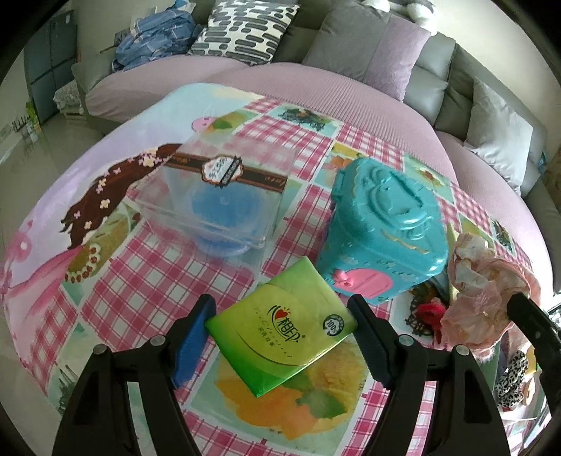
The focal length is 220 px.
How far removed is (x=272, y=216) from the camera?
134mm

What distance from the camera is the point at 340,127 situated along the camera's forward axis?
330mm

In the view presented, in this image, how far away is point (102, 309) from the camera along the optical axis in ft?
0.420

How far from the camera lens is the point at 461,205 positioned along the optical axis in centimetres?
28.4

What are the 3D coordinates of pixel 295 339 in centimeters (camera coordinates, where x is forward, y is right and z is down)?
(9.2, 0.7, 4.5)

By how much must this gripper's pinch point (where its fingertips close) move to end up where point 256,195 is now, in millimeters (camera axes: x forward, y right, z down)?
(5, -14, -64)

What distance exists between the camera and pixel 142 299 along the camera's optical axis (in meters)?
0.143

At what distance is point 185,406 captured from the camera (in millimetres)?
107

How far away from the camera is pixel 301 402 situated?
4.79 inches

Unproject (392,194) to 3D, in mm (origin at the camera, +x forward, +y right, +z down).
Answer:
(116, 69, -29)

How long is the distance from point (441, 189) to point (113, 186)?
49.1cm

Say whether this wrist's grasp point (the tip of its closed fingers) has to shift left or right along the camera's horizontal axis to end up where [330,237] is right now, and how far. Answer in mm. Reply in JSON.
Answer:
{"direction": "right", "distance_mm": 31}

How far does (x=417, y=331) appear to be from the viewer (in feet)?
0.523

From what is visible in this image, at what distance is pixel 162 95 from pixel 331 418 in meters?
0.786

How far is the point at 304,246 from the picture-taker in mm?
193

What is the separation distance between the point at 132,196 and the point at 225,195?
139mm

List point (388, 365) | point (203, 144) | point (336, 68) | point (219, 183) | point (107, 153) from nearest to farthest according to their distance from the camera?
point (388, 365), point (219, 183), point (203, 144), point (107, 153), point (336, 68)

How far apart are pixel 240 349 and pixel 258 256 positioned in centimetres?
9.9

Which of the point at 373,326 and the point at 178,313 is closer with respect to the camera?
the point at 373,326

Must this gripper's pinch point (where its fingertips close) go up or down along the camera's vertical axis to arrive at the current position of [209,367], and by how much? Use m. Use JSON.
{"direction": "down", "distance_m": 0.053}

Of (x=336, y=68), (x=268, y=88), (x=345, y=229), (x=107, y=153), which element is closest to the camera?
(x=345, y=229)

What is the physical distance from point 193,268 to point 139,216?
86 mm

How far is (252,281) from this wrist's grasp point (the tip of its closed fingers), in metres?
0.044

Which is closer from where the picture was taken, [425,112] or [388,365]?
[388,365]

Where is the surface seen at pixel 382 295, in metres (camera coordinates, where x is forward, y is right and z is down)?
(0.146, 0.078, 0.041)

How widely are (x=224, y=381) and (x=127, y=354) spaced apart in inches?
3.23
